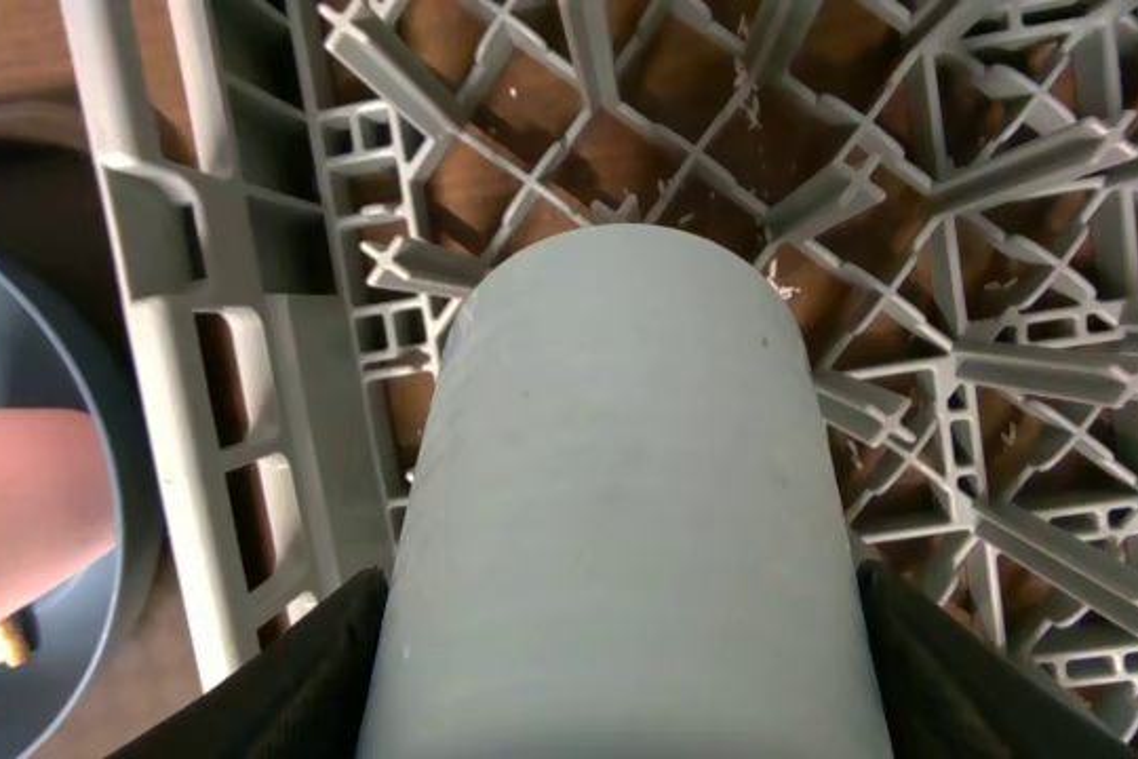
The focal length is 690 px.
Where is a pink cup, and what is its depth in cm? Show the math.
Location: (26, 477)
Edge pixels: (27, 410), (27, 604)
Size in the image = 604 - 410 = 194 px
Real size ≈ 6.1 cm
Distance from the camera = focal length * real size / size in the image = 690 * 6.1 / 194 = 21.7 cm
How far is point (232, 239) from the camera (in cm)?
18.0
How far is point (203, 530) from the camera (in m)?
0.15
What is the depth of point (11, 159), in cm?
24.9
